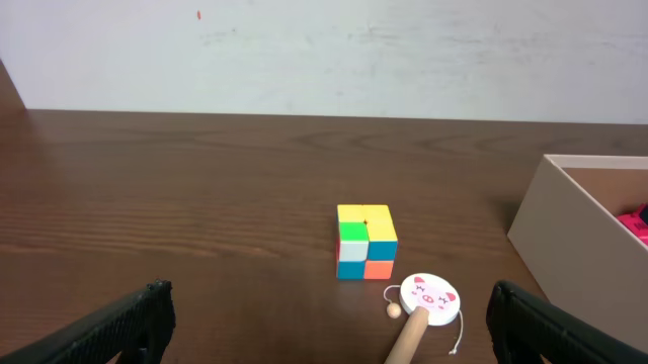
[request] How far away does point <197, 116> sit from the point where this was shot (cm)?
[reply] 60.4 centimetres
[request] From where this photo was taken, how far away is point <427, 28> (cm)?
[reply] 53.2 centimetres
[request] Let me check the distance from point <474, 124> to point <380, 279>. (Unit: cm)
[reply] 41.9 centimetres
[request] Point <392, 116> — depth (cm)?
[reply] 61.9 centimetres
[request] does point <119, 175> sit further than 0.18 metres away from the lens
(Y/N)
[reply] Y
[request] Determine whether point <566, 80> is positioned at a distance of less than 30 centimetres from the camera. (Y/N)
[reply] N
